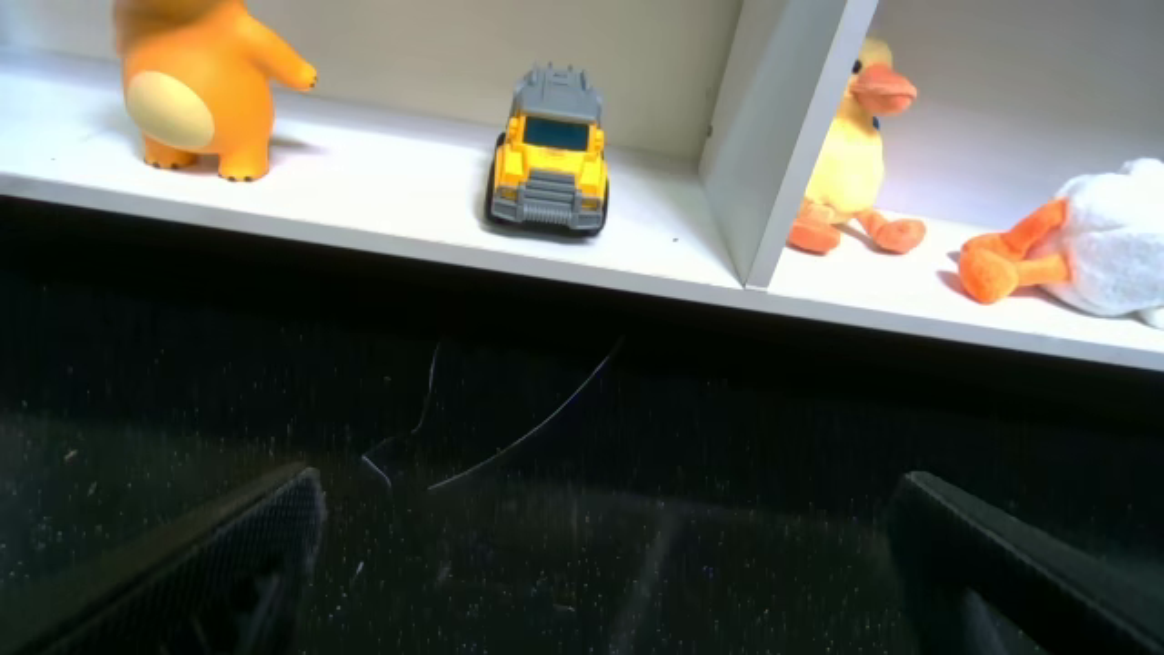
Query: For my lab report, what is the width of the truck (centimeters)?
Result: ~5.9 cm
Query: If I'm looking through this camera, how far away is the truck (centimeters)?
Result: ~30.8 cm
